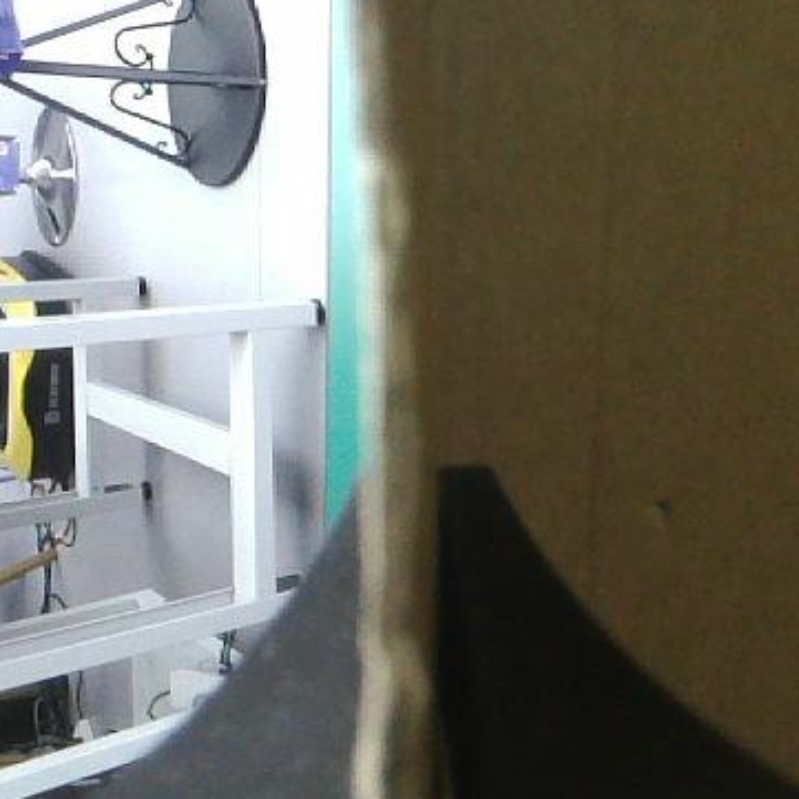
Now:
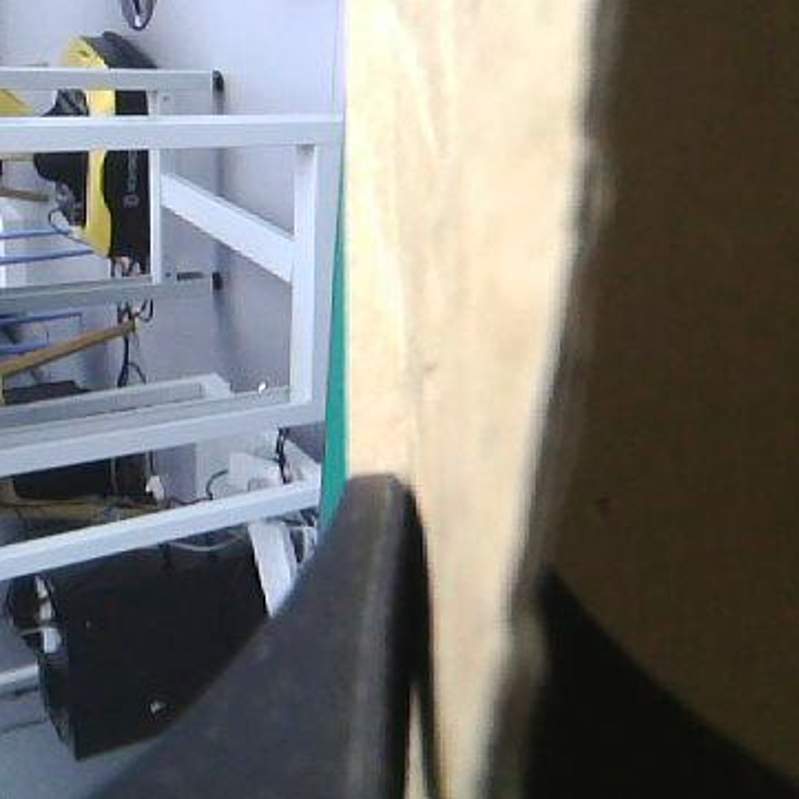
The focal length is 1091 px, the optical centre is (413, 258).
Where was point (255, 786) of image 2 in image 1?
on the gripper
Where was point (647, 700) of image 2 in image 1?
on the gripper
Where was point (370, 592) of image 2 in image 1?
on the gripper
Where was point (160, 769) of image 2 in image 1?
on the gripper
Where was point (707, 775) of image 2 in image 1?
on the gripper
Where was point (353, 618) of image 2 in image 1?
on the gripper
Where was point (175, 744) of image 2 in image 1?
on the gripper
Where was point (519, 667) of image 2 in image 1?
on the gripper
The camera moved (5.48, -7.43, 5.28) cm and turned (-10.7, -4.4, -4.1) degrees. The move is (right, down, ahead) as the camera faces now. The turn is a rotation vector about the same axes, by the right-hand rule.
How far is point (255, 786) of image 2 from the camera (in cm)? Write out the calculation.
Match in image 1: it moves with the camera, so can't triangulate
Depth by eye ≈ 6.4 cm
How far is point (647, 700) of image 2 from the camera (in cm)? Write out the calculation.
Match in image 1: it moves with the camera, so can't triangulate
Depth by eye ≈ 7.3 cm
